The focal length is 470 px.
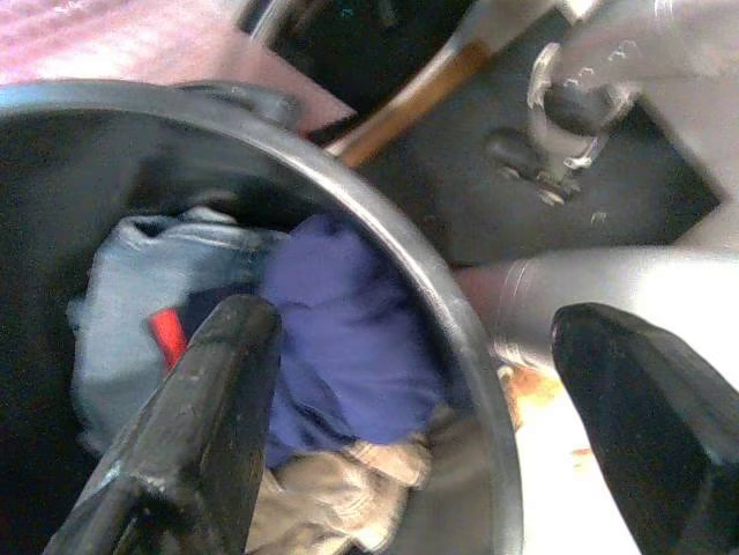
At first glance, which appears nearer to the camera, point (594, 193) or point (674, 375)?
point (674, 375)

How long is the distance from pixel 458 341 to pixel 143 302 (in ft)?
0.620

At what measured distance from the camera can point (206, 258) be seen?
10.16 inches

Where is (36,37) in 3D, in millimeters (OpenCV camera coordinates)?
(-141, -100, 196)

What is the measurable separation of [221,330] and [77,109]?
12.3cm

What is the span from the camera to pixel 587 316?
0.295 feet

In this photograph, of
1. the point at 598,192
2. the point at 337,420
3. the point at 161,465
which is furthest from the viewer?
the point at 598,192

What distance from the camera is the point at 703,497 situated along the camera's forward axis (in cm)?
5.8

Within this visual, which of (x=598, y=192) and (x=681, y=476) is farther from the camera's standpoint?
(x=598, y=192)

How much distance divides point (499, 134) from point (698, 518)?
2.524ft

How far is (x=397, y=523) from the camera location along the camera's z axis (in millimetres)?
281

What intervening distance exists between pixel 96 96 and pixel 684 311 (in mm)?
268

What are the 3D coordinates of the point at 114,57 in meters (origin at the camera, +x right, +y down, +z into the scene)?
(-0.123, -0.104, 0.223)

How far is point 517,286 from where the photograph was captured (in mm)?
338

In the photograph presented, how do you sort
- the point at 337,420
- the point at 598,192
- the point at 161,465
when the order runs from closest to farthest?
1. the point at 161,465
2. the point at 337,420
3. the point at 598,192

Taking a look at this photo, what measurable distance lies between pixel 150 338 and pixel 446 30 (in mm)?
540

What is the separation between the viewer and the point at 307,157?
0.508ft

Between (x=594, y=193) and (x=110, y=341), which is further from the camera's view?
(x=594, y=193)

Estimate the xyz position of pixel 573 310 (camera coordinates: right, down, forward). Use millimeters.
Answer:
(41, 7, 97)

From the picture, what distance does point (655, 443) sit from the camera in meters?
0.068

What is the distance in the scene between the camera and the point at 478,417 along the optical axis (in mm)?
162

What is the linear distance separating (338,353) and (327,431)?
4.7cm

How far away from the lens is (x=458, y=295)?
0.156 metres
